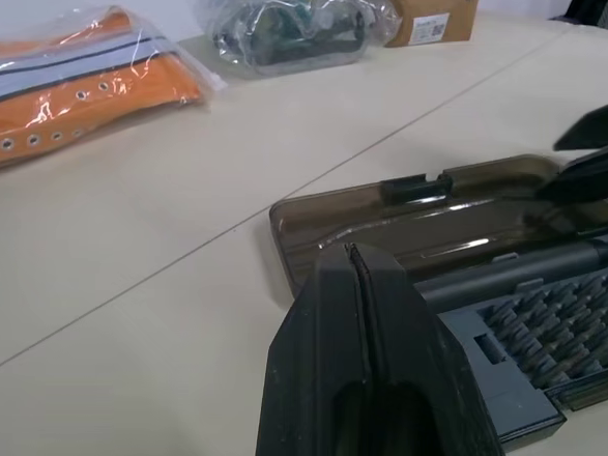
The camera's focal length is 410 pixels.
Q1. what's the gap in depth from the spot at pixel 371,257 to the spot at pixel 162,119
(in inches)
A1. Something like 11.8 inches.

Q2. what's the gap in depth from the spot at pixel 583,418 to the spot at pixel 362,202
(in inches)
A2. Something like 4.0 inches.

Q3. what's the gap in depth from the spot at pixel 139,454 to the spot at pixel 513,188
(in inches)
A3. Something like 4.6 inches.

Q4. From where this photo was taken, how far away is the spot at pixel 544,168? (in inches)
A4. Maybe 10.8 inches.

